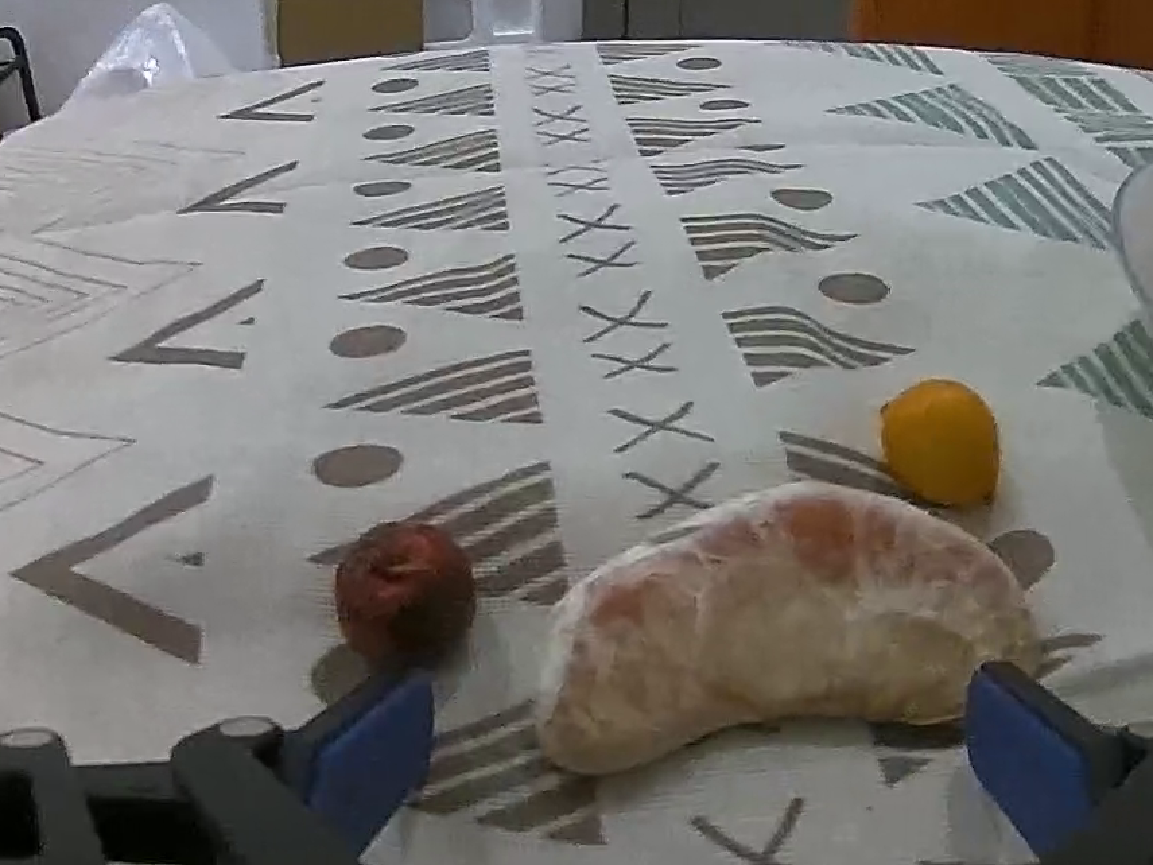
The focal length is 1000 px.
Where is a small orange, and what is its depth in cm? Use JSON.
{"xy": [940, 438], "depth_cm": 19.8}
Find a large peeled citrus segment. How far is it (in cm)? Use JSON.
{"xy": [784, 624], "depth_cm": 15.9}
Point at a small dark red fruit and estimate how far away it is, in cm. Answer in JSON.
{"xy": [402, 592], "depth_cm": 16.0}
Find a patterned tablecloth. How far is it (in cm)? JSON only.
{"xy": [41, 376], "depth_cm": 22.4}
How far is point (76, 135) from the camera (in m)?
0.352
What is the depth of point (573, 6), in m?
1.522
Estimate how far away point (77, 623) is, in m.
0.163
